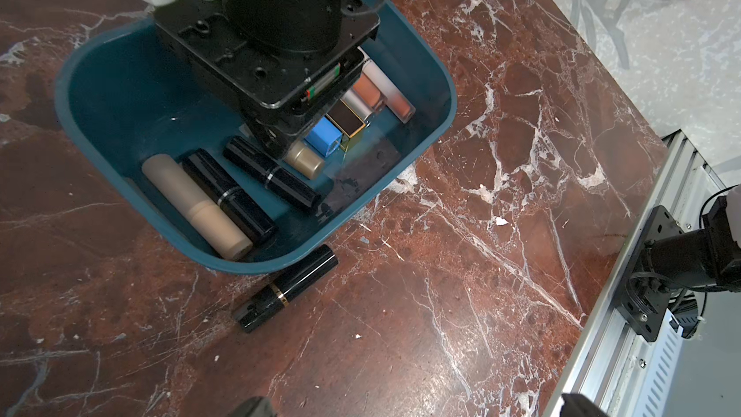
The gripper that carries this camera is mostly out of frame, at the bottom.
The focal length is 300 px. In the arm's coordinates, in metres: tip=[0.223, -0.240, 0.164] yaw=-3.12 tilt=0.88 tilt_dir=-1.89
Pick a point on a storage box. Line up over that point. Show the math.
Storage box: at (126, 112)
Going straight down, the gripper lands at: (339, 378)
Gap right in the picture ~ -0.160 m
Gap up in the picture ~ 0.160 m
Picture right, in the arm's axes = (cos(yaw), sin(yaw)) = (cos(-3.12), sin(-3.12)) = (-1.000, -0.022)
Picture up, in the arm's axes = (-sin(yaw), cos(yaw)) = (0.022, -1.000)
Move = gap right * picture right + gap up * picture up = -0.160 * (-1.000, -0.022) + 0.160 * (0.022, -1.000) = (0.164, -0.156) m
Goal = tip + move = (0.223, -0.240) + (0.164, -0.156) = (0.387, -0.396) m
Length of the move = sqrt(0.164**2 + (-0.156)**2) = 0.226 m
Lined up before moving (within 0.02 m)? 0.226 >= 0.02, so no
